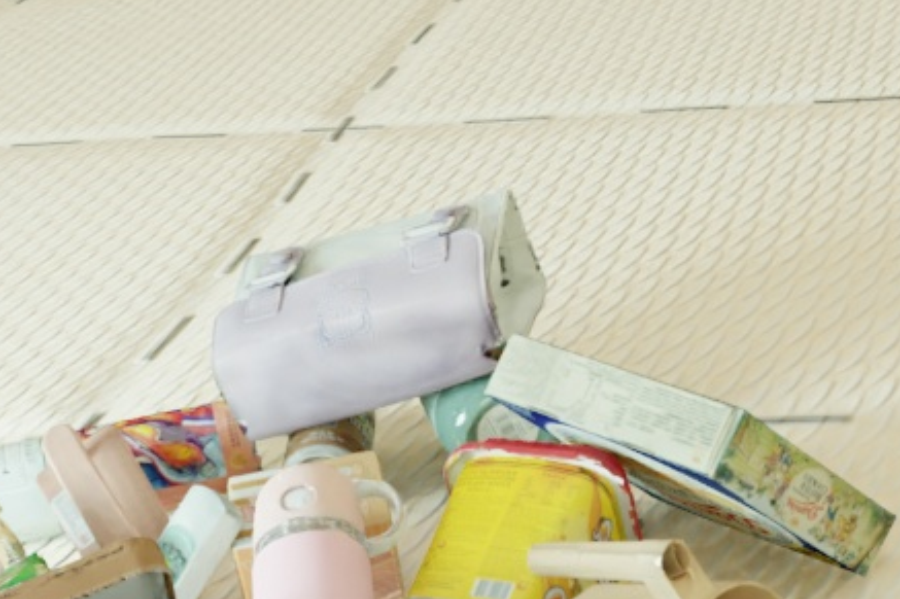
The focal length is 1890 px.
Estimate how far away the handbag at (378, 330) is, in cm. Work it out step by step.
Opposite edges: (211, 366), (543, 273)
Physical size ≈ 22.7 cm
Size in the image = √((543 − 211)² + (366 − 273)²) = 345 px
Depth = focal length × physical size / size in the image = 1890 × 22.7 / 345 = 124.4 cm
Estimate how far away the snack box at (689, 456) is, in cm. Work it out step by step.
Opposite edges: (494, 367), (887, 537)
Physical size ≈ 24.9 cm
Size in the image = √((887 − 494)² + (537 − 367)²) = 428 px
Depth = focal length × physical size / size in the image = 1890 × 24.9 / 428 = 110.0 cm
